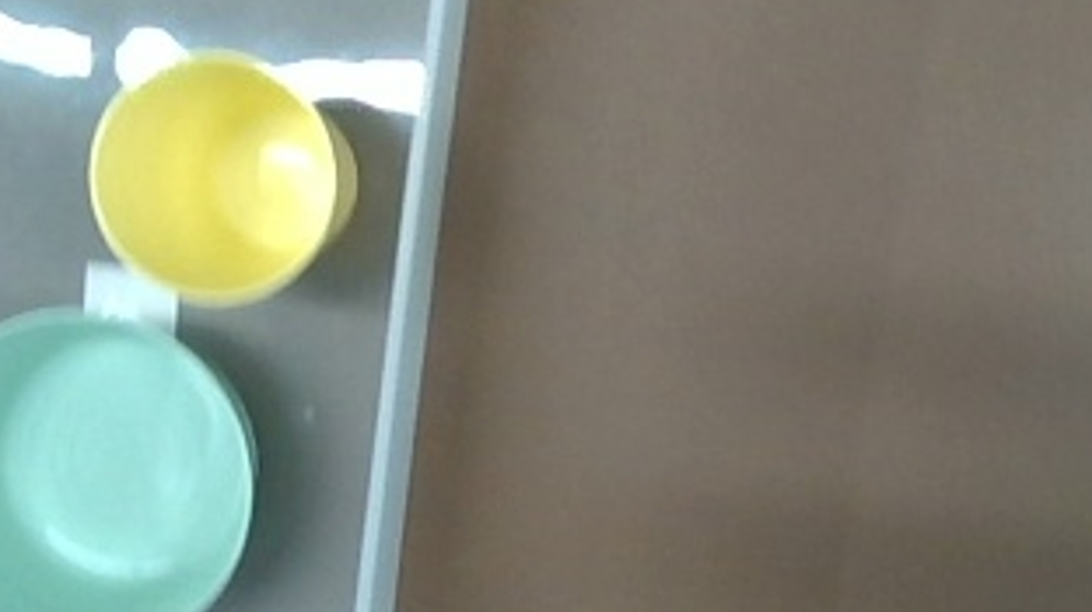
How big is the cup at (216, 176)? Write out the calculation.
Actual size ≈ 8.2 cm
Endpoints: (126, 266), (300, 93)
Size in pixels = √((300 - 126)² + (266 - 93)²) = 245 px
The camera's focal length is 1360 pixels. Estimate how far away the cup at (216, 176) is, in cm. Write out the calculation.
Depth = focal length × actual size / size in pixels = 1360 × 8.2 / 245 = 45.5 cm
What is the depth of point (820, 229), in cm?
50.0
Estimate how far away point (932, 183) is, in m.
0.499
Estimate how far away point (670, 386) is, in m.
0.505
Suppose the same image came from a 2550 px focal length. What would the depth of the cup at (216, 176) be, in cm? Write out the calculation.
Depth = focal length × actual size / size in pixels = 2550 × 8.2 / 245 = 85.3 cm
